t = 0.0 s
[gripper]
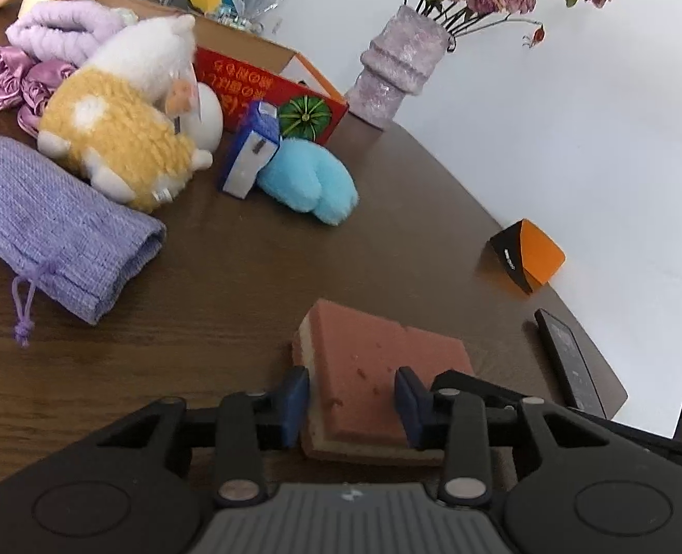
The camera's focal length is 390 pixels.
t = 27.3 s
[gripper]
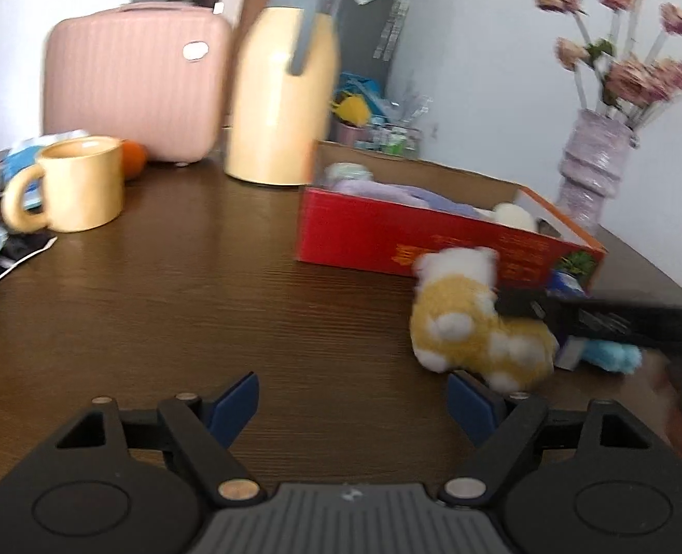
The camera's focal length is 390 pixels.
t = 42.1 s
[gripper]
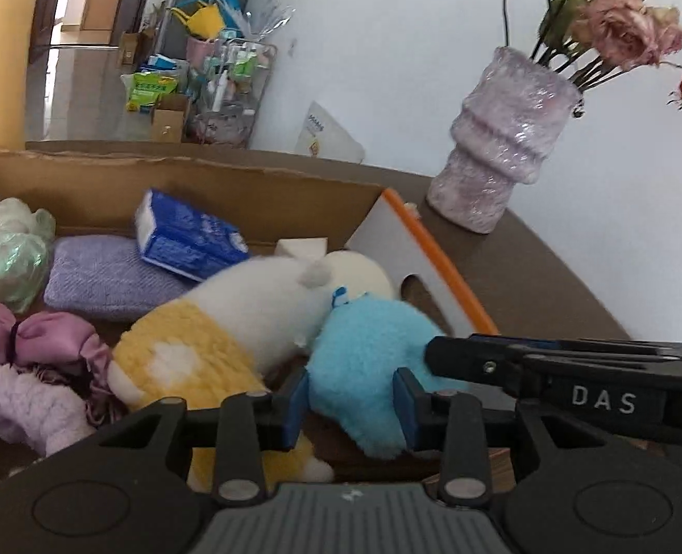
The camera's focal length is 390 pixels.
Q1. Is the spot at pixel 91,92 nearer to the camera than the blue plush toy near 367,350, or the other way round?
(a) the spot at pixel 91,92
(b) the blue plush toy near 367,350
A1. (b) the blue plush toy near 367,350

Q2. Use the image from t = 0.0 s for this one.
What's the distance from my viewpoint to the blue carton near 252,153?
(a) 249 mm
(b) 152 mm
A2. (a) 249 mm

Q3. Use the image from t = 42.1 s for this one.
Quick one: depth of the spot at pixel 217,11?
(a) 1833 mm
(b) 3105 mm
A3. (a) 1833 mm

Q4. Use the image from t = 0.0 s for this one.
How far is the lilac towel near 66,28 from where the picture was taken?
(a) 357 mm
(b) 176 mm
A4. (b) 176 mm

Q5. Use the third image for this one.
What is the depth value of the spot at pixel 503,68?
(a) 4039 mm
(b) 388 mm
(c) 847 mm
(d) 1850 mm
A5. (b) 388 mm

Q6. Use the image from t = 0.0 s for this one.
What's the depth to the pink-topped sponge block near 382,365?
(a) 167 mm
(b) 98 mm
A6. (a) 167 mm

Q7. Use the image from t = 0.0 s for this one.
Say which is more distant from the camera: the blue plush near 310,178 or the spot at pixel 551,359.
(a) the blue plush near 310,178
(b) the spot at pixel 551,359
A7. (b) the spot at pixel 551,359

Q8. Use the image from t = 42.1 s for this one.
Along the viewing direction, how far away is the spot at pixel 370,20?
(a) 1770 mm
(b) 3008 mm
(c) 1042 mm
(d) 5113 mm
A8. (c) 1042 mm

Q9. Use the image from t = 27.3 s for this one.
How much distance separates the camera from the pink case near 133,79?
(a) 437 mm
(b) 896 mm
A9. (a) 437 mm

